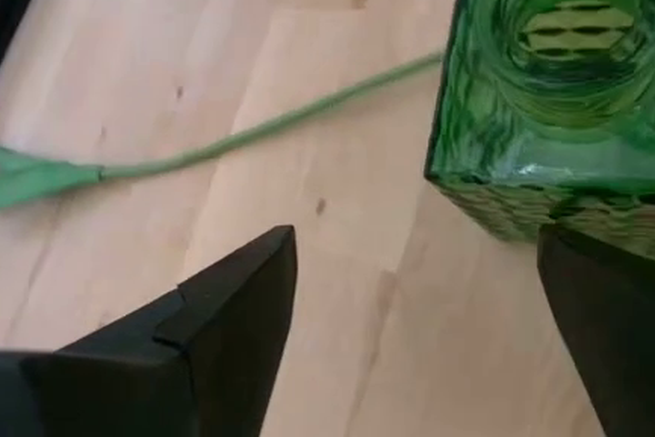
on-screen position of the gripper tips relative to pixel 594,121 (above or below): below
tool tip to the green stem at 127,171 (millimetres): 178
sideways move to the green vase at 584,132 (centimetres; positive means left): -2.6
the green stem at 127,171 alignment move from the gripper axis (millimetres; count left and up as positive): [127, -25]
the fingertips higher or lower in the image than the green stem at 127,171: lower
